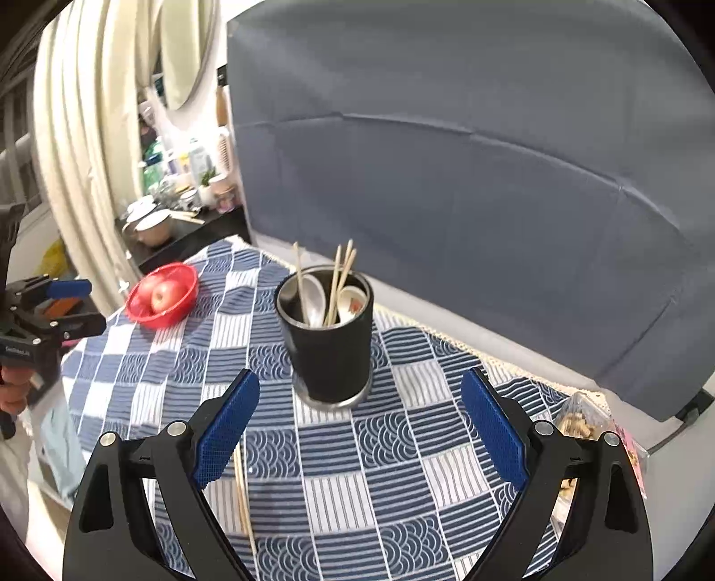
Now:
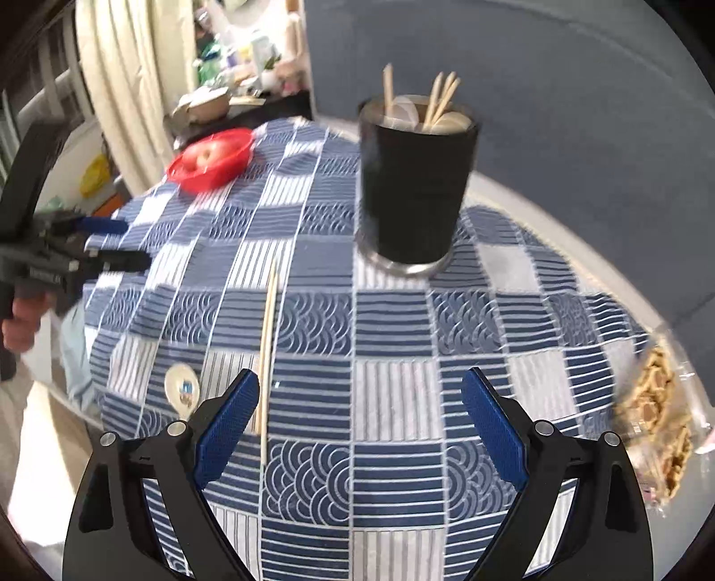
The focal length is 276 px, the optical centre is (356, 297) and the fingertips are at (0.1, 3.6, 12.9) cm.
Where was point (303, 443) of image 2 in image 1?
[279, 537]
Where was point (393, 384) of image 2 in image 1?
[334, 492]
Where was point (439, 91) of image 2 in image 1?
[341, 259]
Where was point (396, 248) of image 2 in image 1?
[322, 394]
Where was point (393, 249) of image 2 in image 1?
[320, 395]
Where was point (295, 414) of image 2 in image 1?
[269, 519]
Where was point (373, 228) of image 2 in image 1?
[303, 382]
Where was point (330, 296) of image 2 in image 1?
[279, 433]
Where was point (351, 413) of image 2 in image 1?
[308, 515]
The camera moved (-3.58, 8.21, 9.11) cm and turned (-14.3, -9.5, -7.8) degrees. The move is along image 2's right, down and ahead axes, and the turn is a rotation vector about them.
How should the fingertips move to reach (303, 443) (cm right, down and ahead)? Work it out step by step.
Match in image 1: (279, 537)
Lens distortion: too large to triangulate
Depth ≈ 19.8 cm
Right of the camera ≈ -4.3 cm
Down from the camera ≈ 11.8 cm
Offset = (right, down, depth) - fingertips = (-4.3, 11.8, 19.8) - (0.1, 3.6, 12.9) = (-4.4, 8.2, 6.9) cm
Would closing now pinch that exact spot? no
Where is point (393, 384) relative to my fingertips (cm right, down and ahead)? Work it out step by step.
Match in image 1: (334, 492)
Lens distortion: too large to triangulate
Depth ≈ 22.5 cm
Right of the camera ≈ 3.2 cm
Down from the camera ≈ 7.4 cm
Offset = (right, down, depth) - fingertips = (3.2, 7.4, 22.5) - (0.1, 3.6, 12.9) = (3.1, 3.8, 9.6) cm
Would closing now pinch that exact spot? no
